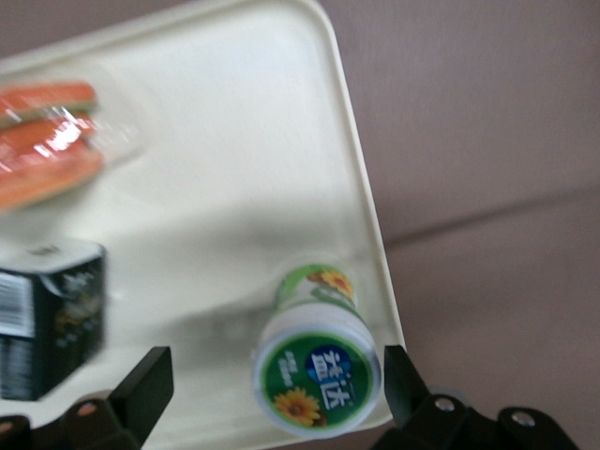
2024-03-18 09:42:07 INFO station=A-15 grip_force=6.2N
> Along the approach direction, how far must the gripper still advance to reach the cream tray at (235, 169), in cm?
approximately 6.9 cm
> For the next grasp on the green gum at (317, 362), shift left or shift right?
right
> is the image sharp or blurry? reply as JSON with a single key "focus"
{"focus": "blurry"}
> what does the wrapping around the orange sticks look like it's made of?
Clear plastic film
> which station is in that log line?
The station is A-15.
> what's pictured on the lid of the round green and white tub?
A yellow-orange flower
